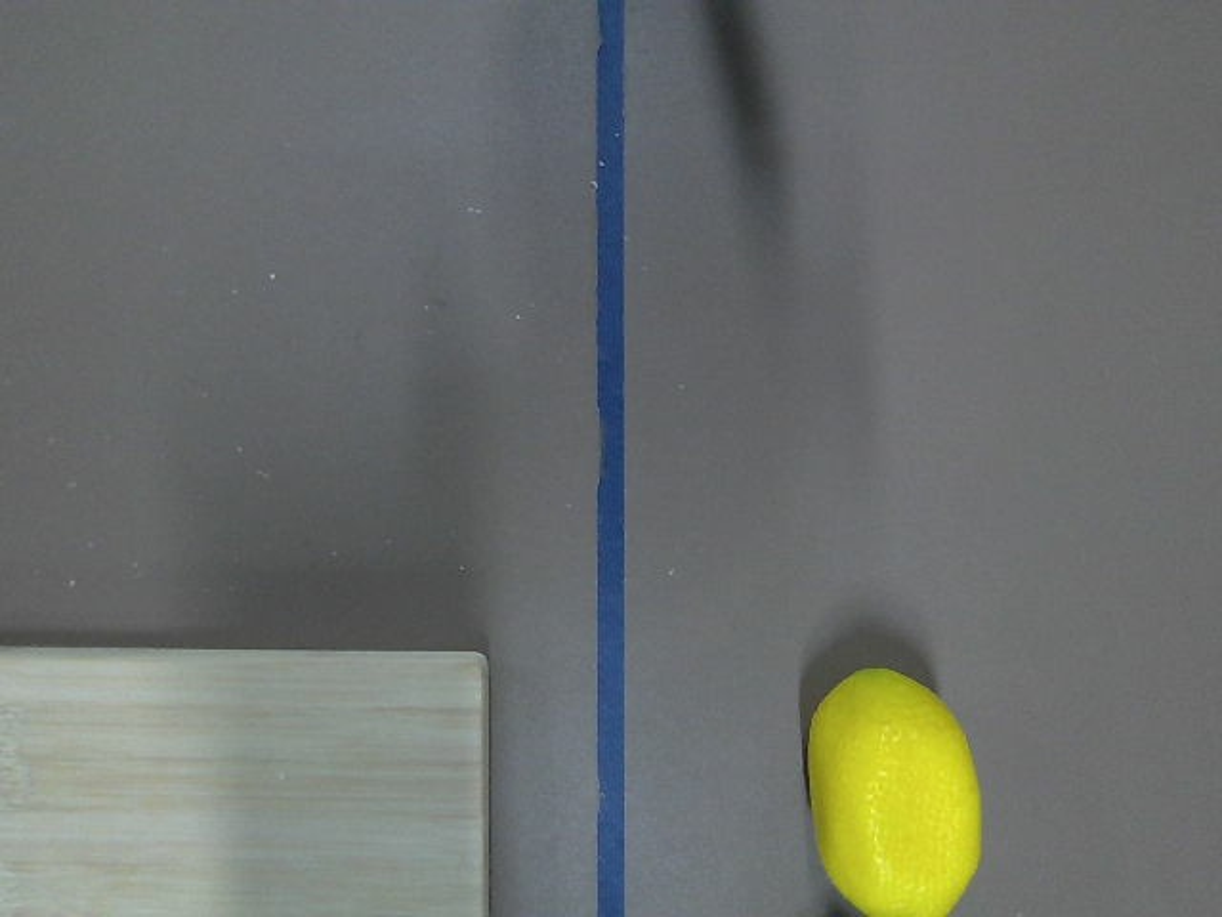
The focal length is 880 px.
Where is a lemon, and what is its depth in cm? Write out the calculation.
Position in the image: (892, 772)
Edges: (812, 792), (978, 792)
Size in the image = 978 - 812 = 166 px
Real size: about 5.4 cm
Distance = focal length * real size / size in the image = 880 * 5.4 / 166 = 28.6 cm
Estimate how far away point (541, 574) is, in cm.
32.9
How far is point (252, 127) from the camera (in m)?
0.327
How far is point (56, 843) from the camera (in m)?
0.314
